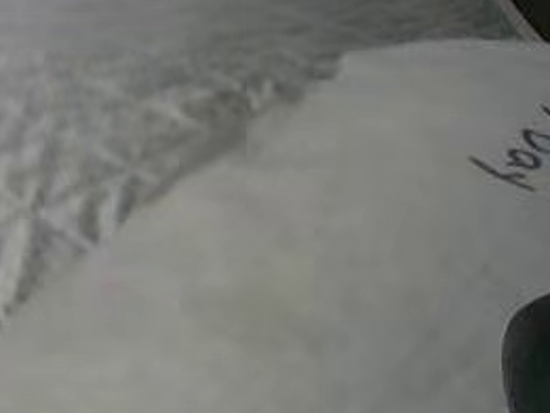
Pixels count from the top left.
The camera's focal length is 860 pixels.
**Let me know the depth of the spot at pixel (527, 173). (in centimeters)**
approximately 40.2 cm

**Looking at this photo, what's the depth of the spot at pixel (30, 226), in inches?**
approximately 25.1 in

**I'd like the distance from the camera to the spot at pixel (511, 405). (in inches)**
approximately 4.3 in

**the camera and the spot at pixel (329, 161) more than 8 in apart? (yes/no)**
yes

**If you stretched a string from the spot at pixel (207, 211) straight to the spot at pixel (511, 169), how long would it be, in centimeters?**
approximately 13.9 cm

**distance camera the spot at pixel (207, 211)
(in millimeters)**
approximately 395 mm

